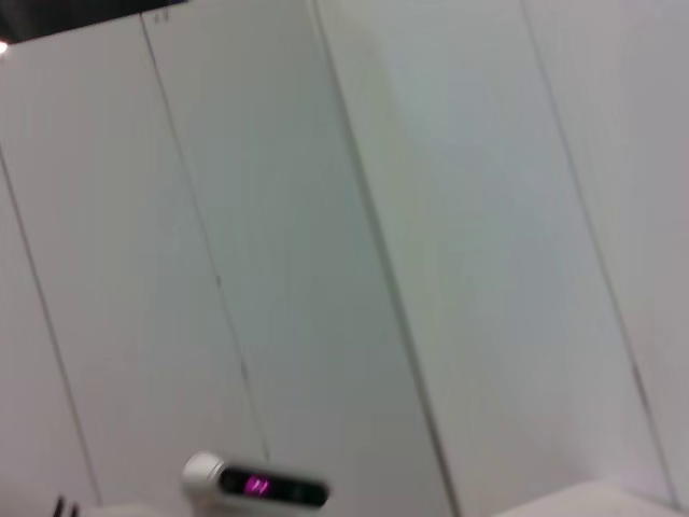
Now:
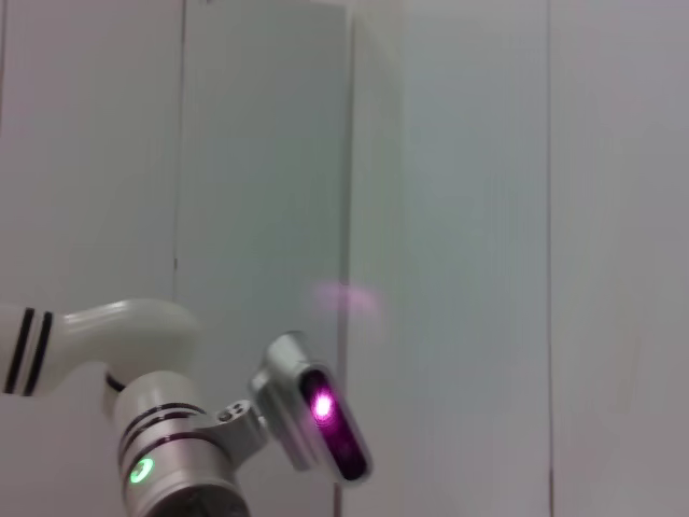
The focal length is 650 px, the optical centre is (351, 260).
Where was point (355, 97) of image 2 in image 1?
[338, 61]
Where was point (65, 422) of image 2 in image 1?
[171, 452]
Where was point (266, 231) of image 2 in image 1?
[295, 219]
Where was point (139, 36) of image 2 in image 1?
[117, 73]
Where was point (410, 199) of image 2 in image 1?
[421, 144]
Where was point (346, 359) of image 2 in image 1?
[409, 316]
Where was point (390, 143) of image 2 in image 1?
[385, 96]
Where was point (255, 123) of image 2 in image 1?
[252, 119]
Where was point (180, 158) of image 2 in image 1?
[193, 177]
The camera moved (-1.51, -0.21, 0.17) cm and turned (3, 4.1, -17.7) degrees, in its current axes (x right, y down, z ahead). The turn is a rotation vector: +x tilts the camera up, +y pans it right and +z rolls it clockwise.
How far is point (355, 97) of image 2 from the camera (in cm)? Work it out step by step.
Match in image 1: (338, 61)
Lens distortion: small
Without the rotation = (338, 61) rotated by (-3, -4.1, 17.7) degrees = (348, 95)
Parallax in x = 348 - 355 = -7 px, too small to triangulate
Estimated depth ~ 125.0 cm
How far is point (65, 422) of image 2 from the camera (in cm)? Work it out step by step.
Match in image 1: (171, 452)
Lens distortion: small
Without the rotation = (171, 452) rotated by (-3, -4.1, 17.7) degrees = (60, 420)
Parallax in x = 60 - 65 = -5 px, too small to triangulate
Estimated depth ~ 126.6 cm
